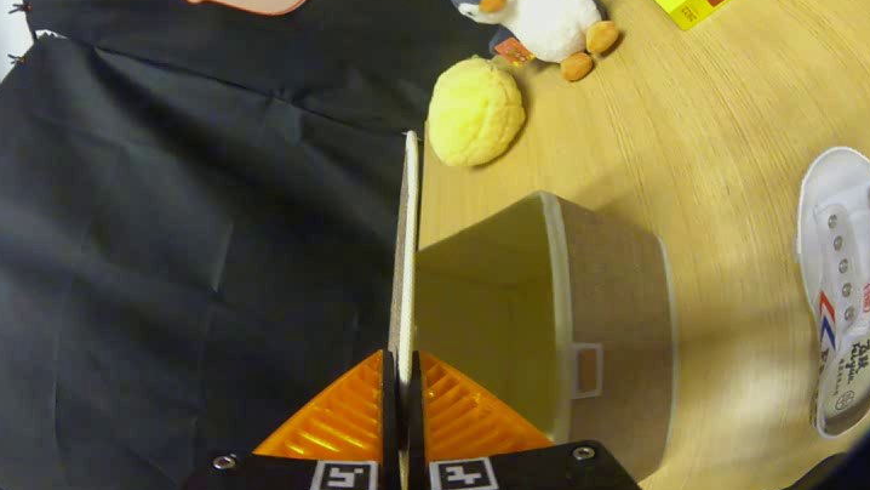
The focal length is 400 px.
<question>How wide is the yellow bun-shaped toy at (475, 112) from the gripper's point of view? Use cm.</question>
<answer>Looks like 14.0 cm.</answer>
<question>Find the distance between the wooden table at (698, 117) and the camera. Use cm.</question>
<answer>Maybe 30.1 cm.</answer>
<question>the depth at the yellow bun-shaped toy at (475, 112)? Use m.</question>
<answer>That's 0.518 m.</answer>
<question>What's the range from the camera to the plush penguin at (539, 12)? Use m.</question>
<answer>Depth: 0.423 m.</answer>
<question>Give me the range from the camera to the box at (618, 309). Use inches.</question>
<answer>8.8 in, roughly.</answer>
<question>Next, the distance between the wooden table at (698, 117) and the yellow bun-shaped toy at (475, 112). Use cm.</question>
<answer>roughly 29.0 cm</answer>
